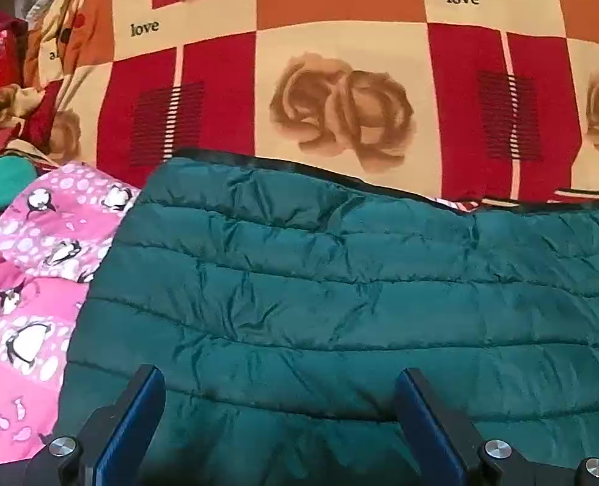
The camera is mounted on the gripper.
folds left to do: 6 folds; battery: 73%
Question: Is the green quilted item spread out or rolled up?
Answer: Spread out flat

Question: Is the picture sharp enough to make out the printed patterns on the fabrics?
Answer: Yes, the image is a little soft, but the printed patterns are easy to make out.

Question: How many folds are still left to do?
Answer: There are 6 folds left to do.

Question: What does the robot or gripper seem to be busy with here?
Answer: It seems to be handling or folding a padded green item laid out on patterned fabric.

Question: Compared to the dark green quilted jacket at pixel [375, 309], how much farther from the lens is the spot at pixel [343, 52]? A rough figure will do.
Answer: 31 cm

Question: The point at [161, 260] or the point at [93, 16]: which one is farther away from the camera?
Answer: the point at [93, 16]

